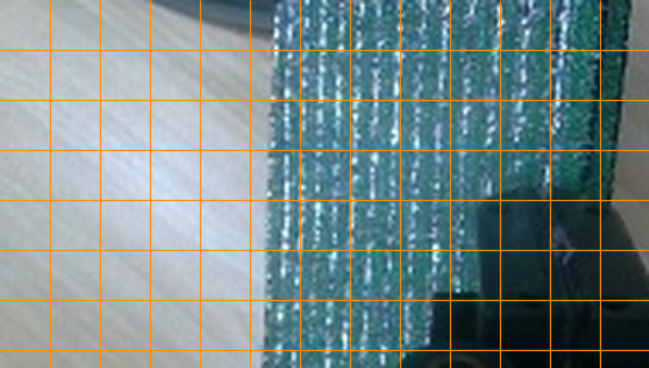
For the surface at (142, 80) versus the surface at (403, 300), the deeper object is the surface at (142, 80).
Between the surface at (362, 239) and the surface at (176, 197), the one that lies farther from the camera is the surface at (176, 197).
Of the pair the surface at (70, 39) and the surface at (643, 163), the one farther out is the surface at (70, 39).
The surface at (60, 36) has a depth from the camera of 10.9 in.
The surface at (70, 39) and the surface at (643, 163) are 7.7 in apart.
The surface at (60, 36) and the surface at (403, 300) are 7.1 in apart.
